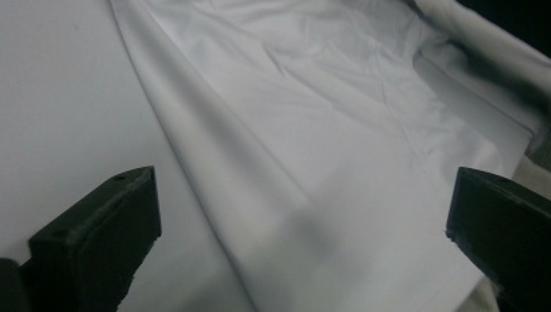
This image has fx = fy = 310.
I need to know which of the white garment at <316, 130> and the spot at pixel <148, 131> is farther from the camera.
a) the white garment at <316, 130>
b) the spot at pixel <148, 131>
a
